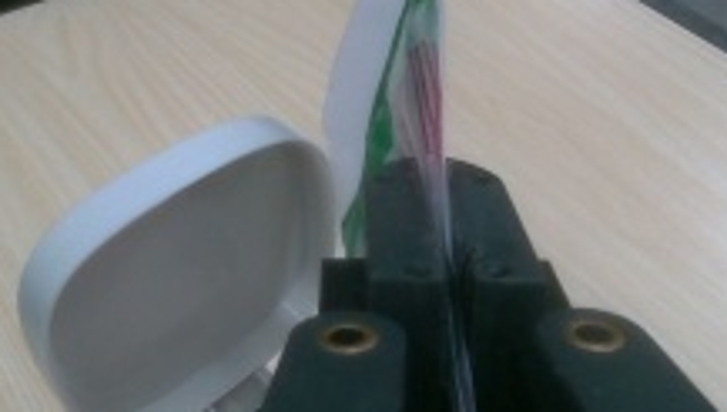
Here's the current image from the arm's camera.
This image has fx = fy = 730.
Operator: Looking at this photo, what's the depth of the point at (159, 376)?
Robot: About 173 mm.
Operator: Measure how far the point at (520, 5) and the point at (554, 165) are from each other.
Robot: About 149 mm.
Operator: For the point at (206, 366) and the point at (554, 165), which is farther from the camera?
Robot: The point at (554, 165).
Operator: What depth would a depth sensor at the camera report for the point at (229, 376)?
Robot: About 188 mm.
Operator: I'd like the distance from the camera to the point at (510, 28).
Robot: About 472 mm.
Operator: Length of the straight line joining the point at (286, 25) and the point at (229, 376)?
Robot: About 314 mm.
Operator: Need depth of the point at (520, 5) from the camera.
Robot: About 490 mm.
